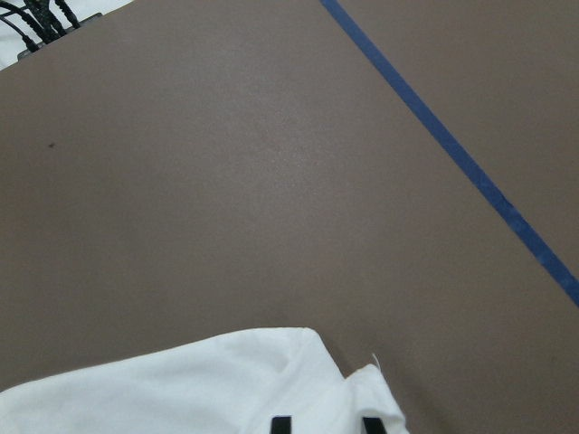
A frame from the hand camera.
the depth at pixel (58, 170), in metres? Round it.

Approximately 0.27 metres

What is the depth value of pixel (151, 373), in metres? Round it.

Approximately 0.22 metres

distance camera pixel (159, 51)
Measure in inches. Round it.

Approximately 12 inches

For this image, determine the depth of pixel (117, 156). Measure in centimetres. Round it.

Approximately 27 centimetres

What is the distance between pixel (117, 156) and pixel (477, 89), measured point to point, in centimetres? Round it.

Approximately 24 centimetres

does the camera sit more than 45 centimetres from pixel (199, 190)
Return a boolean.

False

